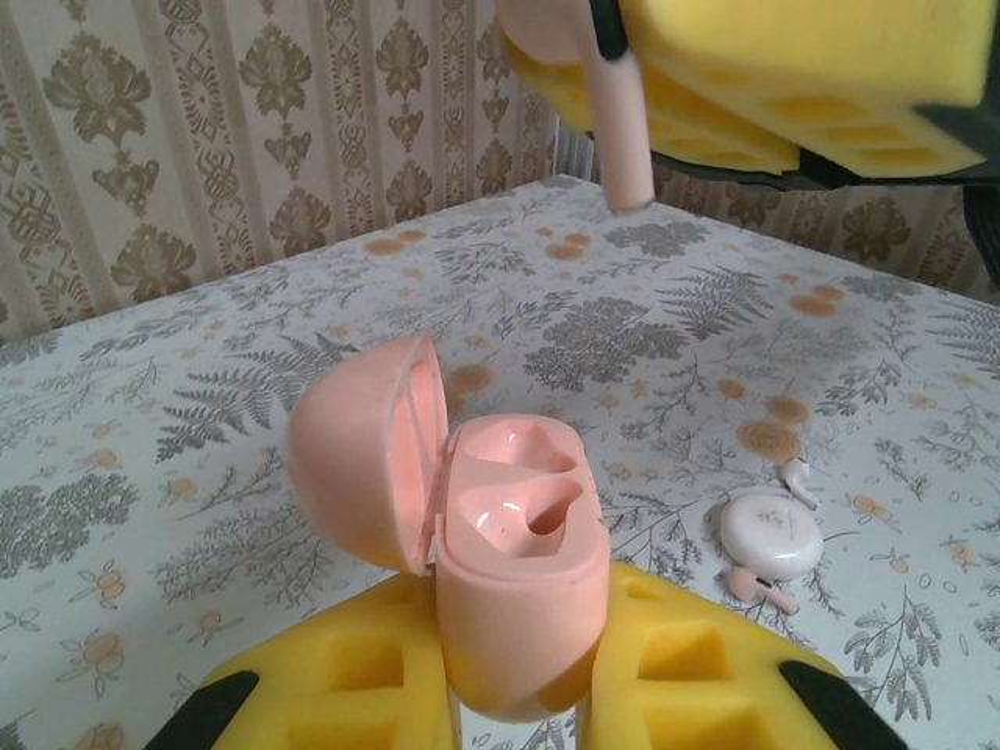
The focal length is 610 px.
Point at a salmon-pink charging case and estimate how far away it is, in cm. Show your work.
Position in the image: (502, 492)
Opposite edges: (347, 361), (592, 654)
Size in the image = sqrt((592 - 347)^2 + (654 - 361)^2) = 382 px
True size: about 4.4 cm
Depth = focal length * true size / size in the image = 610 * 4.4 / 382 = 7.0 cm
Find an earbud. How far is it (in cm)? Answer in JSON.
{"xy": [747, 586], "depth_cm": 28.7}
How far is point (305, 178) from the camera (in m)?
0.583
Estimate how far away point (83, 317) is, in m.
0.484
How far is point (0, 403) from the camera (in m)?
0.388
